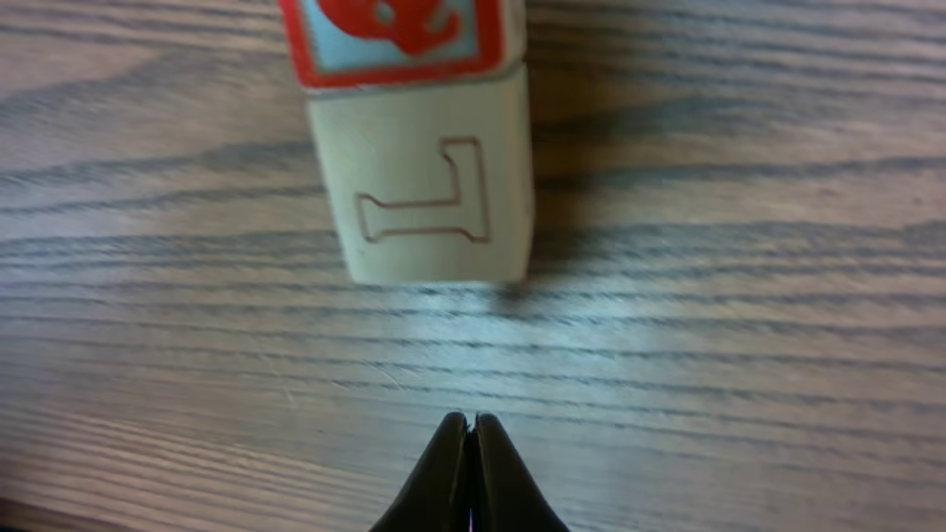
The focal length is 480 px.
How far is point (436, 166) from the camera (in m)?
0.070
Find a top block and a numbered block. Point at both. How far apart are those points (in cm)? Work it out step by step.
Top block: at (370, 43), depth: about 6.3 cm
Numbered block: at (424, 149), depth: about 6.9 cm
Gap in the image plane: about 1.4 cm
Depth gap = 6.9 - 6.3 = 0.6 cm
Total distance = sqrt(gap in the image plane^2 + depth gap^2) = sqrt(1.4^2 + 0.6^2) = 1.5 cm
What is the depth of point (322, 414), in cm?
14.2
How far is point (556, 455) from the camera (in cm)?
13.3
